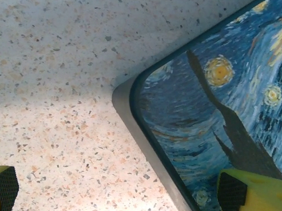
Getting the fingertips onto the box at (226, 102) requires moving 1.9 inches right, 1.1 inches up and 0.7 inches forward.
